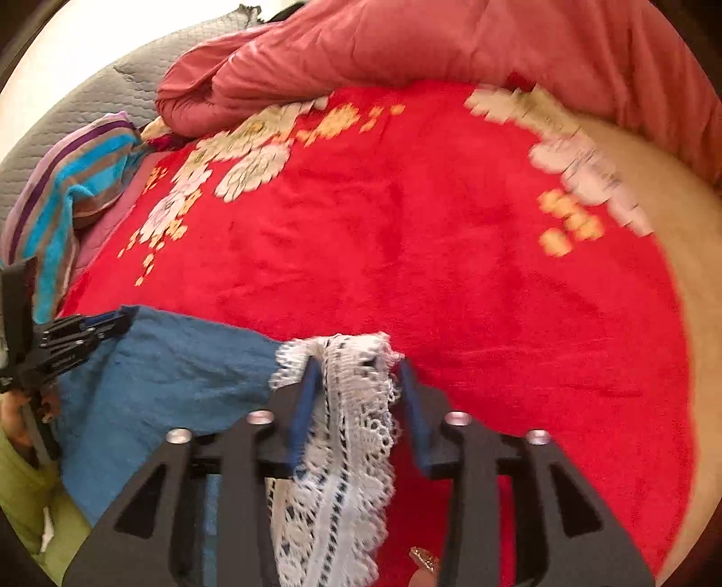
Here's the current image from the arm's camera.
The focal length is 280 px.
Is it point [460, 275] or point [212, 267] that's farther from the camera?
Point [212, 267].

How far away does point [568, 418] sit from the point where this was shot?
7.7 centimetres.

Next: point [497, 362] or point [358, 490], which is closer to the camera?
Point [358, 490].

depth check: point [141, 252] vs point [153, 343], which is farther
Point [141, 252].

